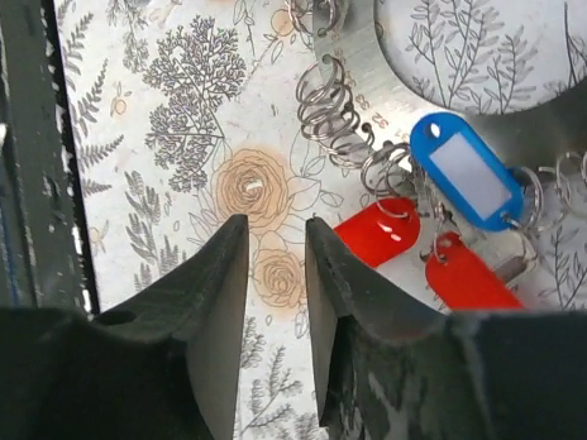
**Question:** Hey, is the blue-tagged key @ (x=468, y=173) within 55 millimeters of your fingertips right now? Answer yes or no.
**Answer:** No

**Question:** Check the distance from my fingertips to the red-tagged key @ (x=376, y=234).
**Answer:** About 61 millimeters from the red-tagged key @ (x=376, y=234).

